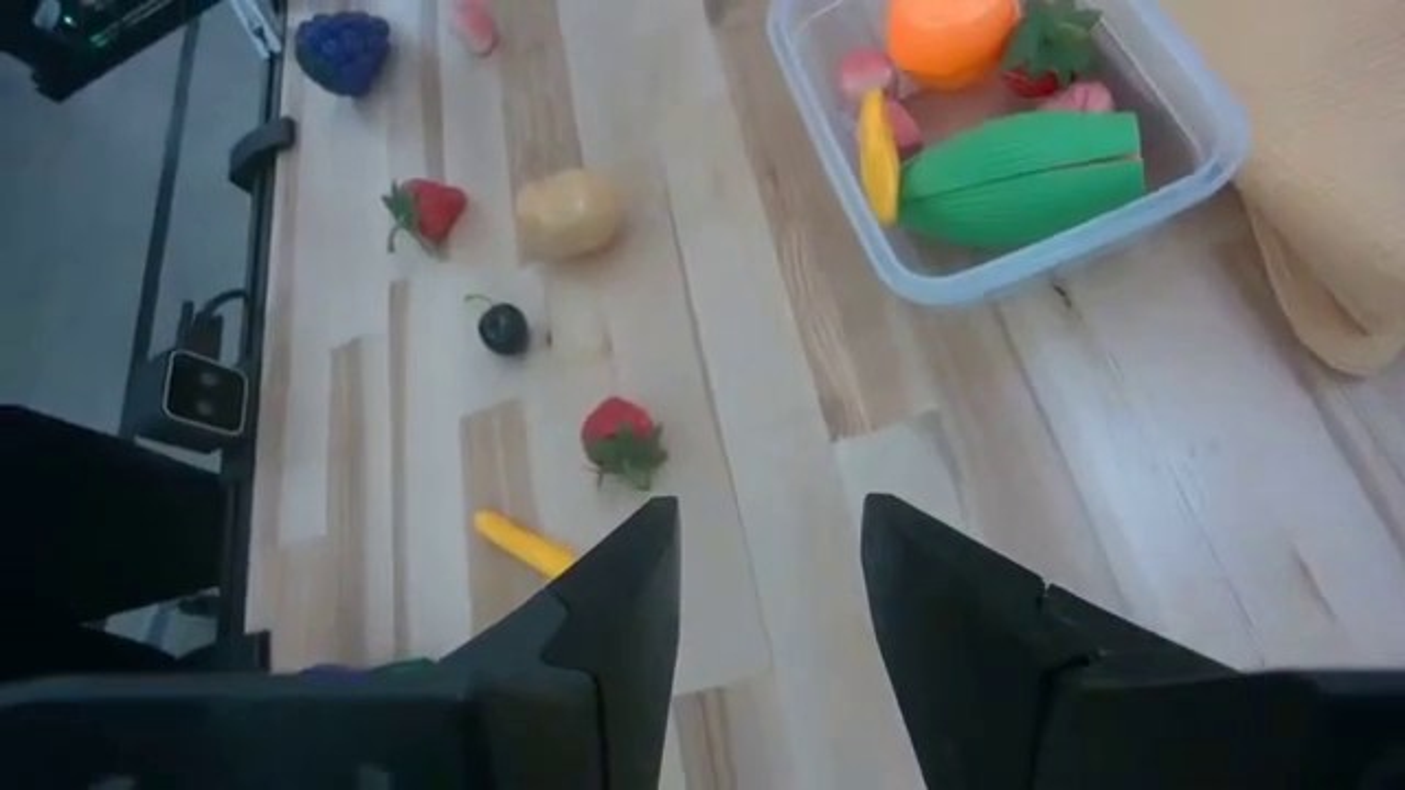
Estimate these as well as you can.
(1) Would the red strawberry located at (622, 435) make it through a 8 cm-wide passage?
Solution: yep
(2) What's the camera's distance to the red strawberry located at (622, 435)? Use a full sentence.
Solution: The red strawberry located at (622, 435) has a depth from the camera of 29.3 cm.
